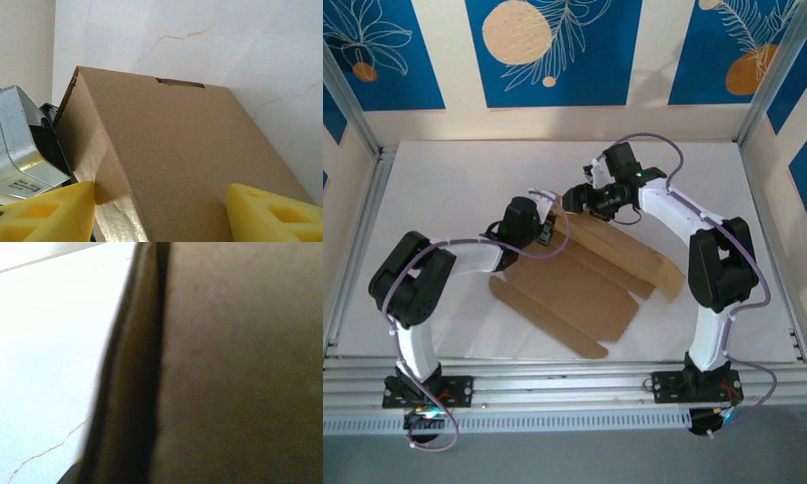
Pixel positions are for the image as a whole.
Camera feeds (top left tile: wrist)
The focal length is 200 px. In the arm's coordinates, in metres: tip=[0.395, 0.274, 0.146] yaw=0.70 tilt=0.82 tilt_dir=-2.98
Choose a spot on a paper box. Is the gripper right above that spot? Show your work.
Paper box: at (171, 141)
Spot straight below the gripper: (163, 191)
Gap right in the image ≈ -0.005 m, ignoring height (the point only appears right of the landing spot because of the viewpoint)
Gap up in the image ≈ 0.022 m
Image right, in the arm's axes = (cos(yaw), sin(yaw)) = (cos(0.70), sin(0.70)) = (0.765, 0.644)
Image up, in the arm's axes = (-sin(yaw), cos(yaw)) = (-0.644, 0.765)
Move = gap right × image right + gap up × image up = -0.005 × (0.765, 0.644) + 0.022 × (-0.644, 0.765) = (-0.018, 0.014) m
Goal = tip + move = (0.395, 0.274) + (-0.018, 0.014) = (0.377, 0.288) m
Distance to move = √((-0.018)² + 0.014²) = 0.023 m
Lined up (within 0.02 m)? 0.023 ≥ 0.02, so no
